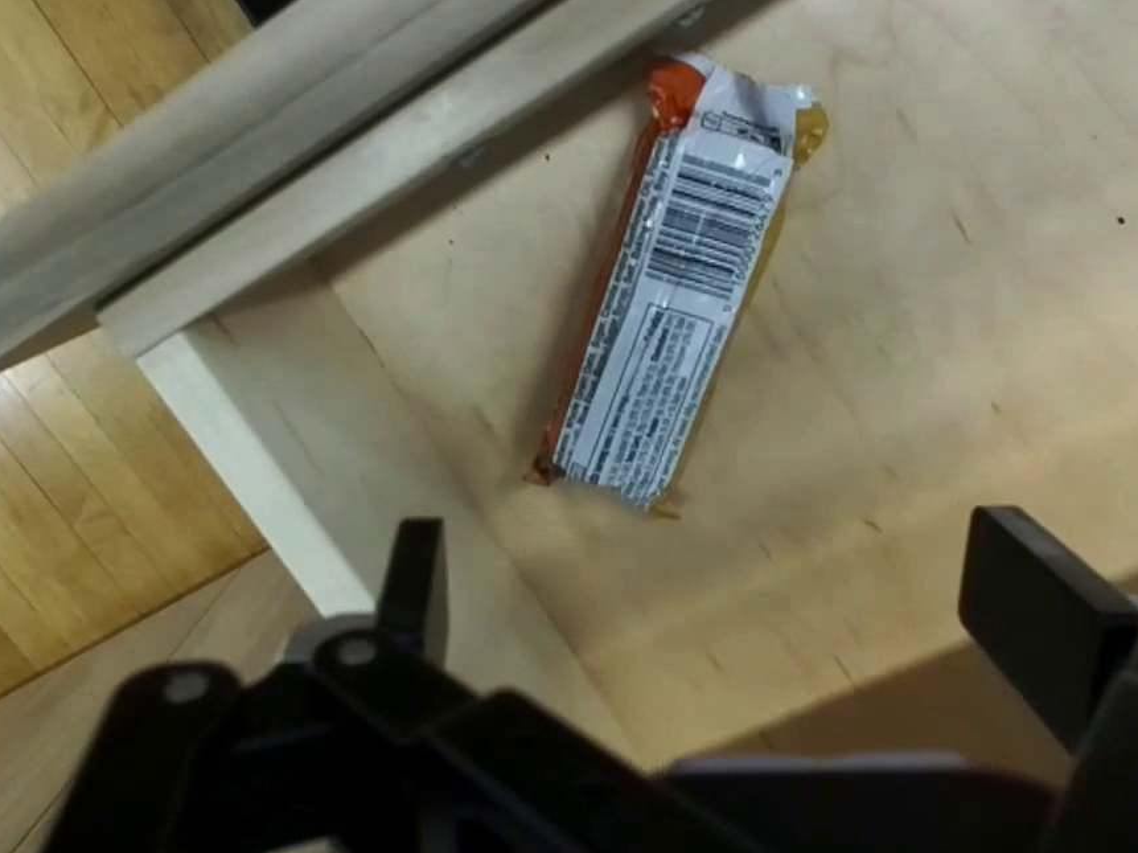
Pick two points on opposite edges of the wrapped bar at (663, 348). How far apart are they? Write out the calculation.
Physical span ~ 11.5 cm
Edges: (619, 497), (745, 75)
Span in the image = sqrt((745 - 619)**2 + (497 - 75)**2) = 440 px
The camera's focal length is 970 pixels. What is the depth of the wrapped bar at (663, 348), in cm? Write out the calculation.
Depth = focal length * physical span / span in the image = 970 * 11.5 / 440 = 25.4 cm
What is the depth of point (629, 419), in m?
0.27
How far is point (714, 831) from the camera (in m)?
0.08
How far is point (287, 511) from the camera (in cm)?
21.4
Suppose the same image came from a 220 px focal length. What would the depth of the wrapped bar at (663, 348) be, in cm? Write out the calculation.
Depth = focal length * physical span / span in the image = 220 * 11.5 / 440 = 5.8 cm
